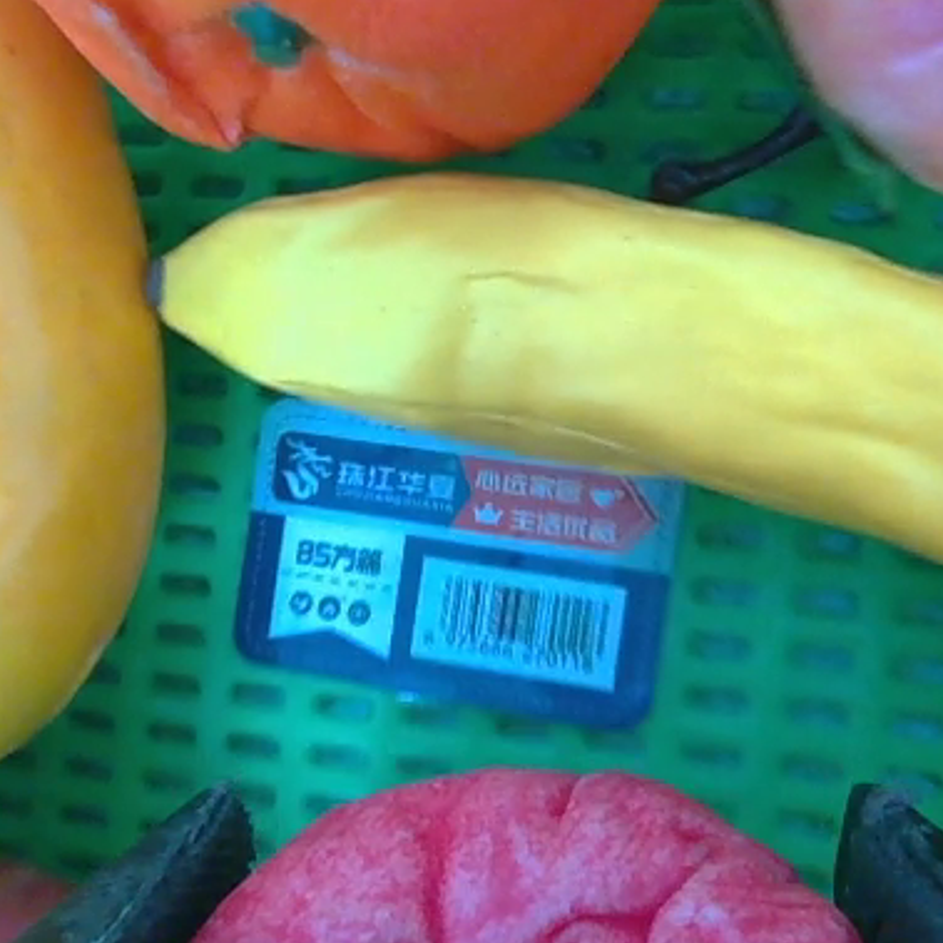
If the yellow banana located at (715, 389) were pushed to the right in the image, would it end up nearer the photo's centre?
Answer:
No.
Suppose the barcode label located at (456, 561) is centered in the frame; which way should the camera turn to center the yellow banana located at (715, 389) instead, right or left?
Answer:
Right.
